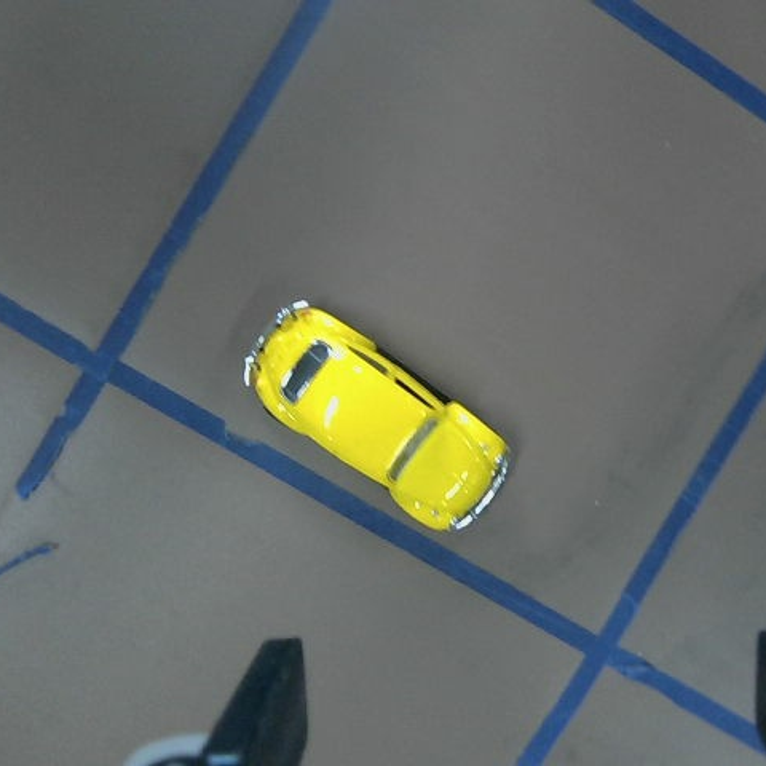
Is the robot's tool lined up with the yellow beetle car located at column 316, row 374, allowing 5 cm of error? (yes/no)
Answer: no
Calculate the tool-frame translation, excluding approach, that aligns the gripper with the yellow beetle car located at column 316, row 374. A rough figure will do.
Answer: 7 cm left, then 5 cm up
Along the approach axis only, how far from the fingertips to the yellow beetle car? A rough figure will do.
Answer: 13 cm
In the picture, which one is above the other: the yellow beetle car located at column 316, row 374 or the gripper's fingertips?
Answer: the yellow beetle car located at column 316, row 374
